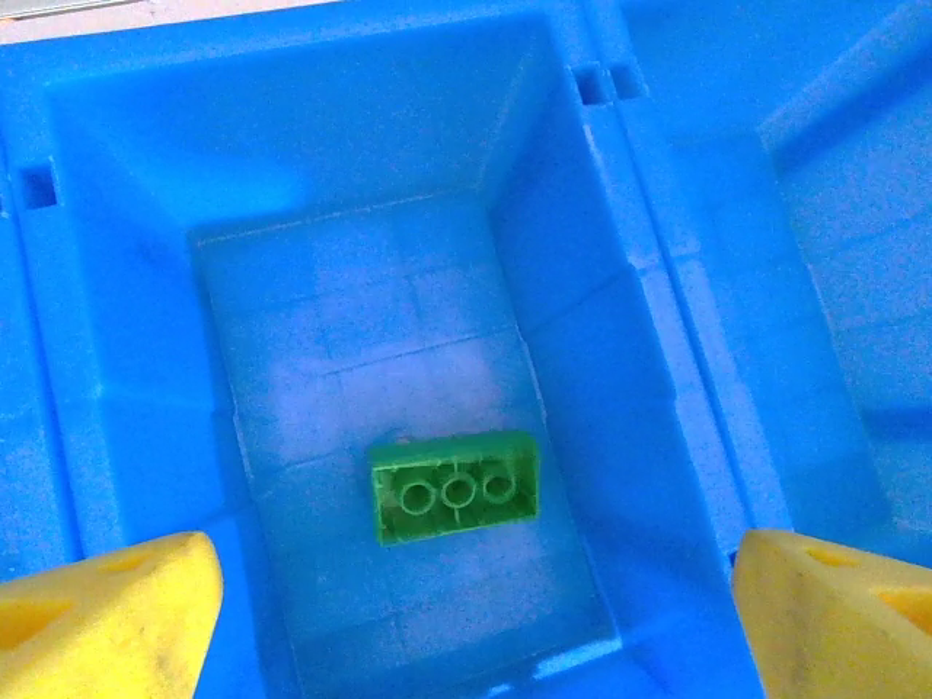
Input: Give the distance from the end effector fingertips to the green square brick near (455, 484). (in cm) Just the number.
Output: 13
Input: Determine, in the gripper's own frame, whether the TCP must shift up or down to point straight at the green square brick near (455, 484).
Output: down
